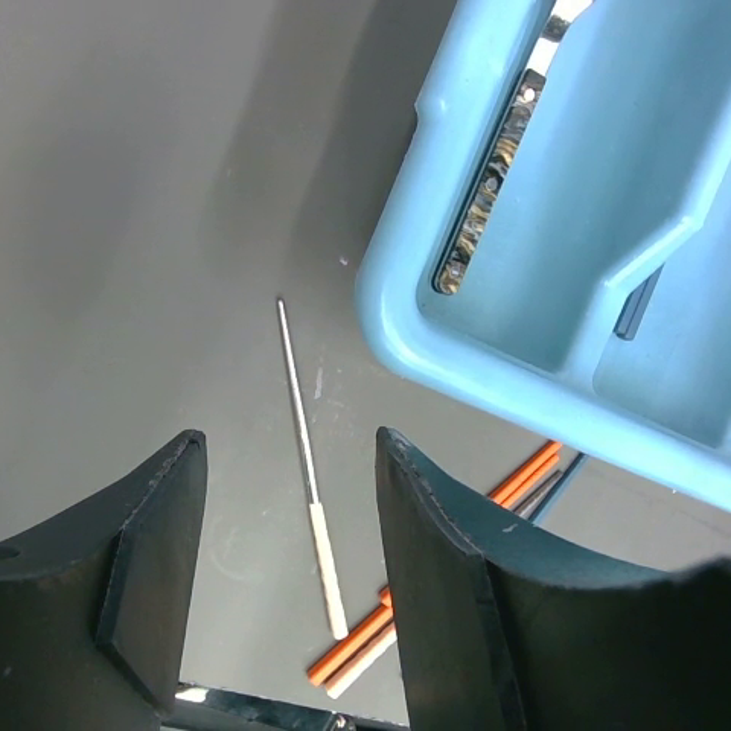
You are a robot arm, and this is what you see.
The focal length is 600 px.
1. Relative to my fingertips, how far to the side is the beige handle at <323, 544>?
19 mm right
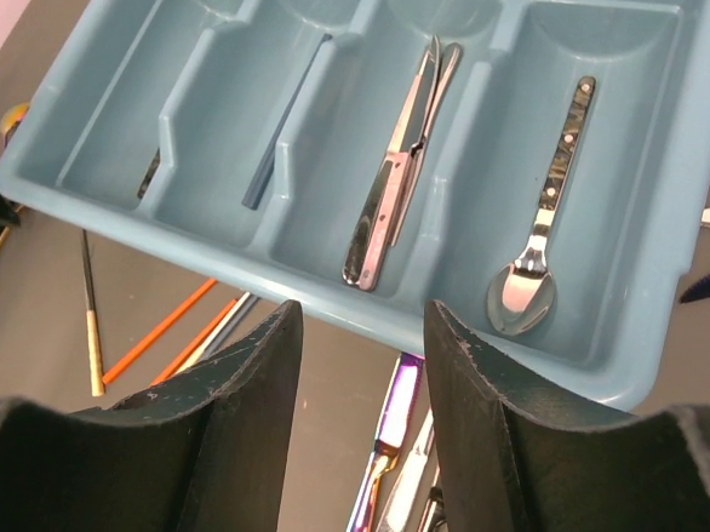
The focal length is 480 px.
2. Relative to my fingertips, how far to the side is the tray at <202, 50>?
141 mm left
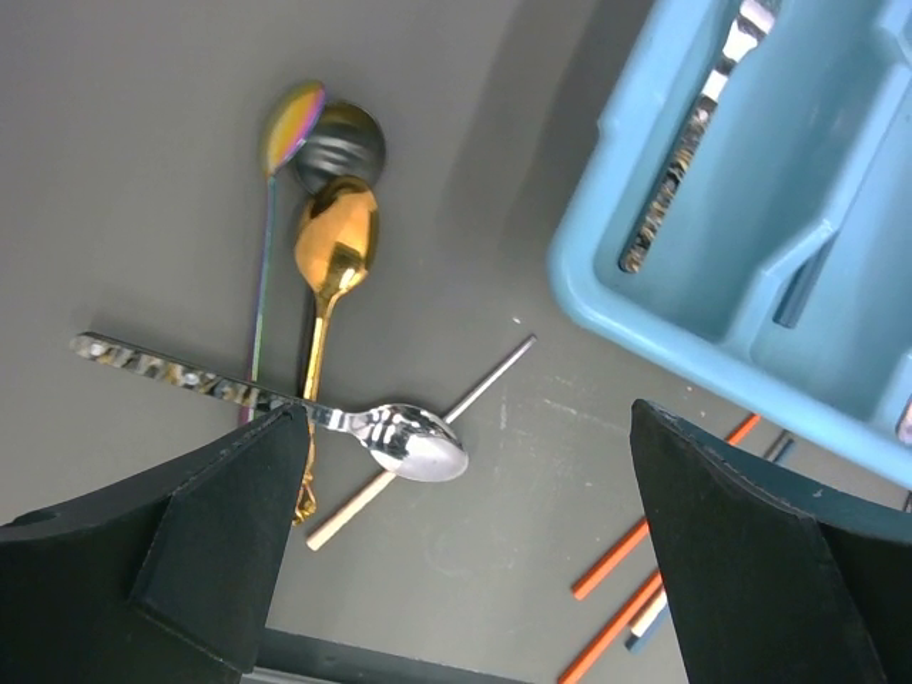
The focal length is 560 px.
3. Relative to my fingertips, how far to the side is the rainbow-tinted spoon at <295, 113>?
87 mm left
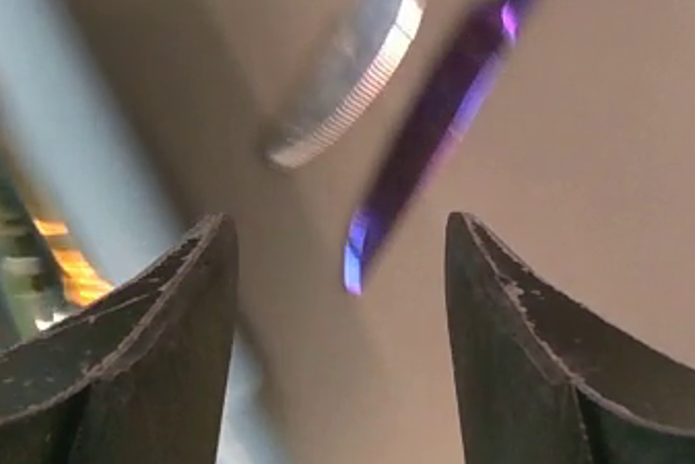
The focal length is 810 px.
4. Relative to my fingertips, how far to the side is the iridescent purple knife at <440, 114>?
32 mm right
